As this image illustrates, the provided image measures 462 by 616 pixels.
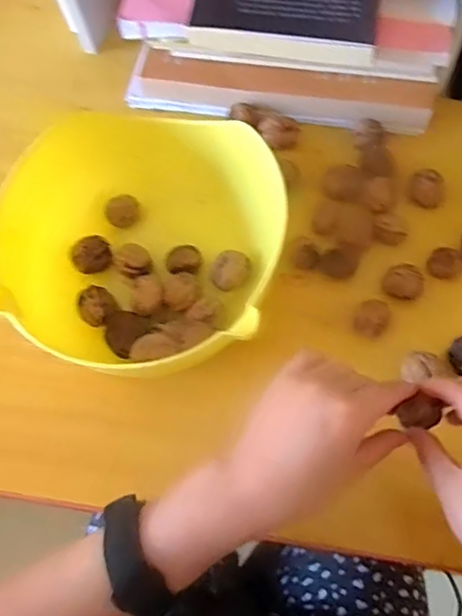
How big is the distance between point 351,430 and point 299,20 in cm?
32.8

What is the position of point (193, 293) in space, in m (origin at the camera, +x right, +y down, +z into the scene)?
(-0.029, -0.013, 0.466)

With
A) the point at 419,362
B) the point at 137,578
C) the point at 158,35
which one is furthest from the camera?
the point at 158,35

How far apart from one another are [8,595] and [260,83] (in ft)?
1.52

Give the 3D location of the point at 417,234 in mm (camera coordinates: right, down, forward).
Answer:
(170, -67, 490)

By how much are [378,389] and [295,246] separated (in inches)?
7.00

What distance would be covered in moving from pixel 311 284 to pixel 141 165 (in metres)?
0.19

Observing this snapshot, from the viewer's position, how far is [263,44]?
0.45 m

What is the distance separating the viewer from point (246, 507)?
0.32 metres

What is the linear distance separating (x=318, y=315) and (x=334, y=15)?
0.818 ft

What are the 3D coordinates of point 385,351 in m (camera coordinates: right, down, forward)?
(0.137, 0.037, 0.481)

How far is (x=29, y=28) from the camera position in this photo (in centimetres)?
64.9

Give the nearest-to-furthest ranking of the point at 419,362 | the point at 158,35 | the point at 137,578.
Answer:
the point at 137,578 → the point at 419,362 → the point at 158,35

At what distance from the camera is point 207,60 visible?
1.775 ft

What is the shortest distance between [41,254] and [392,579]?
0.45m

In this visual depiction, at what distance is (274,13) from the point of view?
0.45m

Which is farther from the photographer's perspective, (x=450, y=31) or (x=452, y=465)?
(x=450, y=31)

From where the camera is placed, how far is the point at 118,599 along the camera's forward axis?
320mm

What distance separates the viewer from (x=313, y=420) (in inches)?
12.66

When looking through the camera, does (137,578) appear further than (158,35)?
No

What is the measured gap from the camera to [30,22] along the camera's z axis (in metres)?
0.65

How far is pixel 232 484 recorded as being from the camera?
32.5 cm
